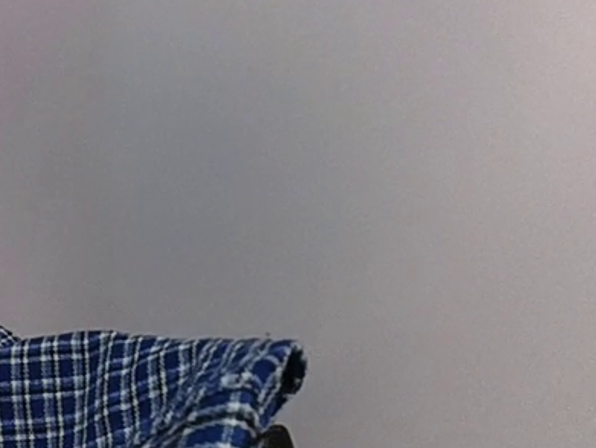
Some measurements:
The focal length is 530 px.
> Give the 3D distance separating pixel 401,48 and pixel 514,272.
13.9 cm.
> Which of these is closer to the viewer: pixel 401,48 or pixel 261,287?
Pixel 401,48.
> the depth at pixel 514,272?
27.2 cm.
